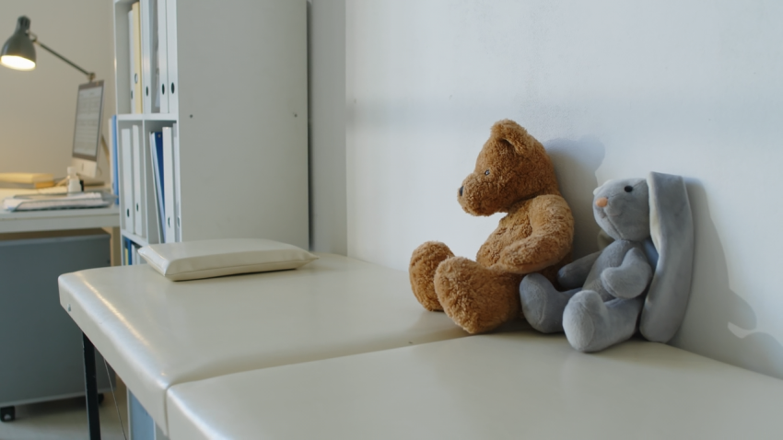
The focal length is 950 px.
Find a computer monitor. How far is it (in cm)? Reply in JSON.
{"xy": [87, 129], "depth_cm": 386.9}
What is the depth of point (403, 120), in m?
2.26
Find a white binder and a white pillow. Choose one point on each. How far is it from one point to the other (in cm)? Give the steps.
White binder: at (177, 183), depth ~ 248.3 cm
White pillow: at (222, 257), depth ~ 212.0 cm
Offset across the image ~ 25.5 cm
Depth offset = 248.3 - 212.0 = 36.3 cm
Total distance = sqrt(offset across the image**2 + depth offset**2) = sqrt(25.5**2 + 36.3**2) = 44.4 cm
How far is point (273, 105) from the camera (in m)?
2.59
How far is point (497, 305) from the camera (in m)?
1.64
